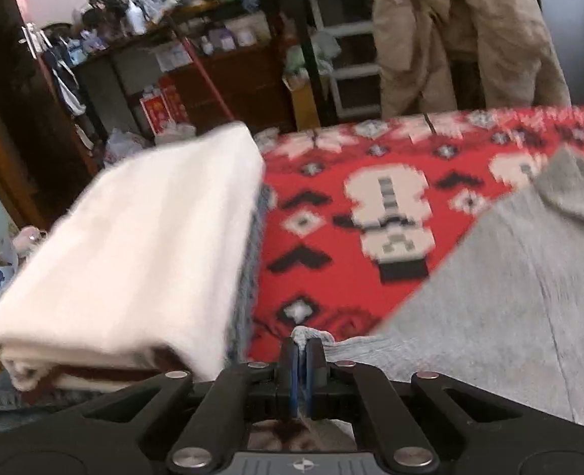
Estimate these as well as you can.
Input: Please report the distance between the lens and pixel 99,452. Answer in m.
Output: 0.054 m, roughly.
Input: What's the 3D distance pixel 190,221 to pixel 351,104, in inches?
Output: That's roughly 68.4 in.
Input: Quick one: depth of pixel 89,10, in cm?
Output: Depth: 150.9 cm.
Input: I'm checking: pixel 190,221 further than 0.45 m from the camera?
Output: no
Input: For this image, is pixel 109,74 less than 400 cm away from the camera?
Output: yes
